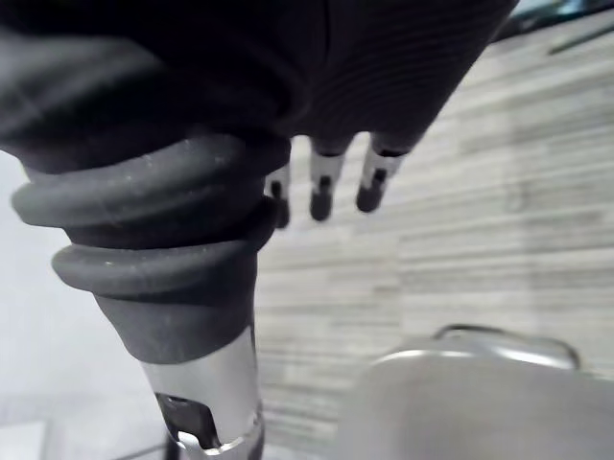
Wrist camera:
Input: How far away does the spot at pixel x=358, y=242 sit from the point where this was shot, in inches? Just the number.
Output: 26.1
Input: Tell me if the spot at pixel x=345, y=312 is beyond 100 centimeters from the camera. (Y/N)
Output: N.
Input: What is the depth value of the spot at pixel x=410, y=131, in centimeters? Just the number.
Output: 9.8
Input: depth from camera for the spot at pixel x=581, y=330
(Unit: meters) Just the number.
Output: 0.444
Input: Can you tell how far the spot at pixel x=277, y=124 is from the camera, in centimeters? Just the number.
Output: 6.1
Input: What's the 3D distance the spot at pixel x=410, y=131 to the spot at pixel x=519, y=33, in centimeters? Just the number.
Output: 76.6
